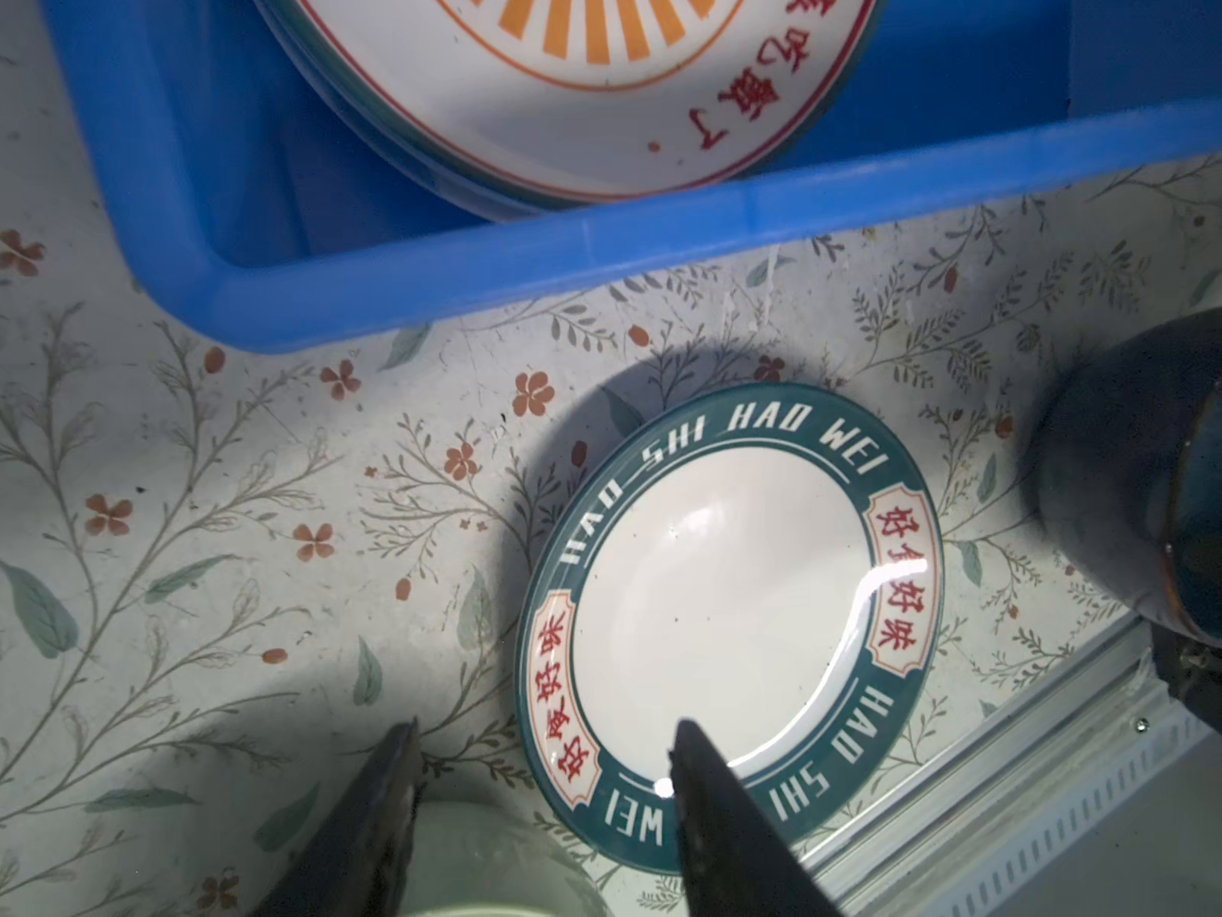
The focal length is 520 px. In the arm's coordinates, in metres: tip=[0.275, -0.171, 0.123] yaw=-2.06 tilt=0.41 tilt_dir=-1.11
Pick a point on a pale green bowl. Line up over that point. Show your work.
Pale green bowl: at (503, 865)
Spot straight below the gripper: (464, 558)
Offset right in the picture ~ 0.004 m
Offset up in the picture ~ -0.076 m
Picture right, in the arm's axes = (cos(yaw), sin(yaw)) = (cos(-2.06), sin(-2.06)) = (-0.470, -0.883)
Picture up, in the arm's axes = (-sin(yaw), cos(yaw)) = (0.883, -0.470)
Move = offset right * picture right + offset up * picture up = 0.004 * (-0.470, -0.883) + (-0.076) * (0.883, -0.470) = (-0.069, 0.032) m
New position = tip + move = (0.275, -0.171) + (-0.069, 0.032) = (0.206, -0.139) m
Distance to move = sqrt((-0.069)**2 + 0.032**2) = 0.076 m
Lined up to begin with (within 0.02 m)? 0.076 >= 0.02, so no
